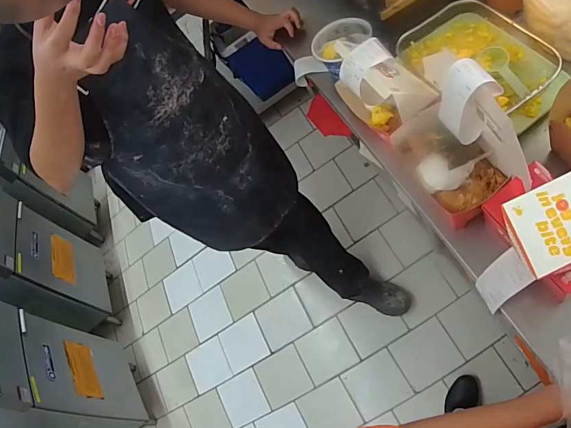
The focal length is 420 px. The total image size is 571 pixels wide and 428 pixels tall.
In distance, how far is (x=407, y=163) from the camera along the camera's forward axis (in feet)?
2.165

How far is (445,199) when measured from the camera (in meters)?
0.574

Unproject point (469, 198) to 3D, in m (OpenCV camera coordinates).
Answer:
(0.260, -0.020, 0.556)

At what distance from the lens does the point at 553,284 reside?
0.447m

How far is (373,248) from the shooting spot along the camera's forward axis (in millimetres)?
1529

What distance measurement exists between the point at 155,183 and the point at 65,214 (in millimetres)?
1207

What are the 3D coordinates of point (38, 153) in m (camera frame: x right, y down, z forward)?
(-0.348, -0.076, 0.505)

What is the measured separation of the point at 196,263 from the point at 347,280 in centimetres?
79.0

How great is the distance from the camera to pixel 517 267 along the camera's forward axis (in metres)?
0.483

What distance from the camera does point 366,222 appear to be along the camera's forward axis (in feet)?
5.121

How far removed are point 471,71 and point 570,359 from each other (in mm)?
371

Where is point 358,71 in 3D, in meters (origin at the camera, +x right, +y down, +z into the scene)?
(0.110, -0.226, 0.632)

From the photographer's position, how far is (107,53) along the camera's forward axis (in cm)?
38.2

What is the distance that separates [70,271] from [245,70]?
3.772 ft

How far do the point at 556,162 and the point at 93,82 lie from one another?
83.4 cm

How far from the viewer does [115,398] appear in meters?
1.350

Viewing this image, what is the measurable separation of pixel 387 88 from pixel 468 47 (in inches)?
9.86

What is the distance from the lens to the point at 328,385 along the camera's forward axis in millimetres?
1362
